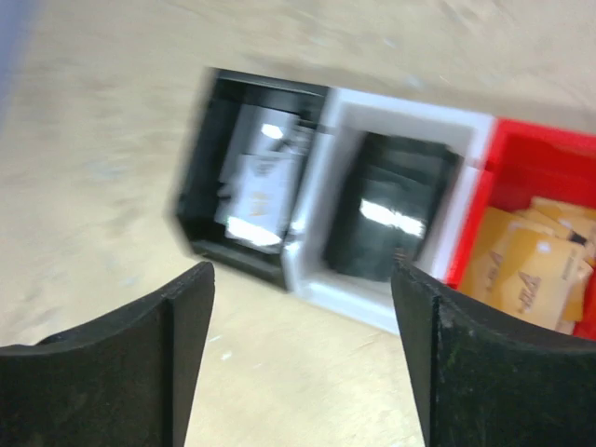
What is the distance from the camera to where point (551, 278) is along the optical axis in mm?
288

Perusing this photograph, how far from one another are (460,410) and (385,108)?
0.762 ft

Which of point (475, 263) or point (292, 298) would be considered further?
point (292, 298)

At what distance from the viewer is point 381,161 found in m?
0.331

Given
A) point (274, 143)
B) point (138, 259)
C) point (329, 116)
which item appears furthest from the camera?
point (138, 259)

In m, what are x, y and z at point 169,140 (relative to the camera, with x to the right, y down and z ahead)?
(-0.158, -0.103, 0.427)

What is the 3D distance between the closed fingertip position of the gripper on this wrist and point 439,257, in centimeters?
14.4

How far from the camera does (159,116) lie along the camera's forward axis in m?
0.433

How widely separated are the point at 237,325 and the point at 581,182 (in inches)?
13.21

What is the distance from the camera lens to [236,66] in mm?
404

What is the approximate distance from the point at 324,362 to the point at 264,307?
0.081 m

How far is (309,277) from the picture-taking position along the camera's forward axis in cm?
32.2

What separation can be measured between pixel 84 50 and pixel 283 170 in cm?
34.4

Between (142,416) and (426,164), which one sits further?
(426,164)

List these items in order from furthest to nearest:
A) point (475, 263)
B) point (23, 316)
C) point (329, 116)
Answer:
point (23, 316), point (475, 263), point (329, 116)

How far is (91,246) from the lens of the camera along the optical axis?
1.500 feet

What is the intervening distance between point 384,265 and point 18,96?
21.95 inches

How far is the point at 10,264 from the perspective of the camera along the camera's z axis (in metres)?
0.503

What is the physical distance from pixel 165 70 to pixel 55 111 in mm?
181

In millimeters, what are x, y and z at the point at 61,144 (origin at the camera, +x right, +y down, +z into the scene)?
(-323, -111, 481)

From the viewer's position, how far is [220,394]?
392mm

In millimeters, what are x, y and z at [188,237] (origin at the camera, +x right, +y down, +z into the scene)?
(-111, 9, 352)

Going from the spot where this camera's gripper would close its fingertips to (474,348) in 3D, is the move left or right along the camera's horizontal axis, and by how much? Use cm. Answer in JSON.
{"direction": "right", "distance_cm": 3.7}

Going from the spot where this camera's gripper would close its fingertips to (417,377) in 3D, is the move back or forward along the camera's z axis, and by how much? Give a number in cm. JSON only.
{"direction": "back", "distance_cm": 3.2}

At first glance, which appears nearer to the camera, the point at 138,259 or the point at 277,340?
the point at 277,340

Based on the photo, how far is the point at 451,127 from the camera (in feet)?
0.880

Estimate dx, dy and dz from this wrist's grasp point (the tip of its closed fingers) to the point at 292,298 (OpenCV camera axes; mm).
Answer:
(-10, 55, 221)
